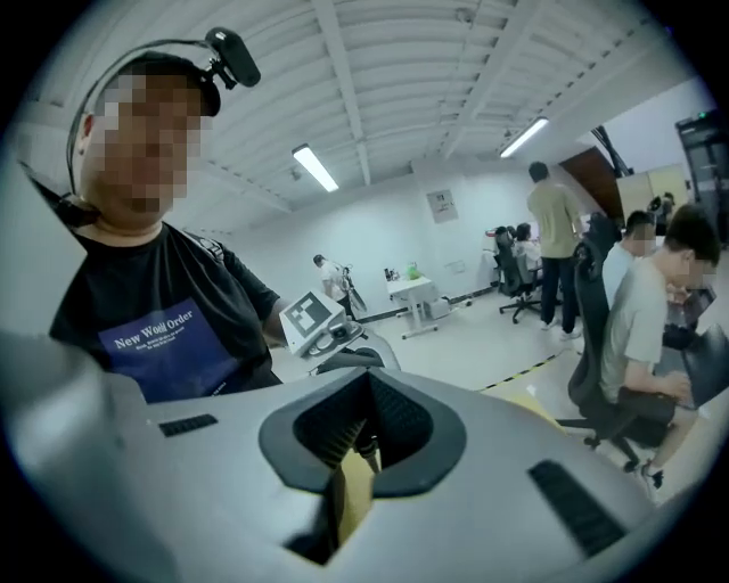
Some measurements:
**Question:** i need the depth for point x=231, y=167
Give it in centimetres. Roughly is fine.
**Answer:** About 165 centimetres.

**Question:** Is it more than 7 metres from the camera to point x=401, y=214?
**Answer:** Nope.

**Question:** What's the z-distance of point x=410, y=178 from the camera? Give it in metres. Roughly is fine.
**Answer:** Its depth is about 3.05 metres.

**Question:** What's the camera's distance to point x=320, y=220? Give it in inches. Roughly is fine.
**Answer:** It's 133 inches away.

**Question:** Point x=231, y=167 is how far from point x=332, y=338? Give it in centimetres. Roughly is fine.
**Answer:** My estimate is 277 centimetres.

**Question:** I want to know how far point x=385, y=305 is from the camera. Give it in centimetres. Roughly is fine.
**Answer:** I'd estimate 348 centimetres.

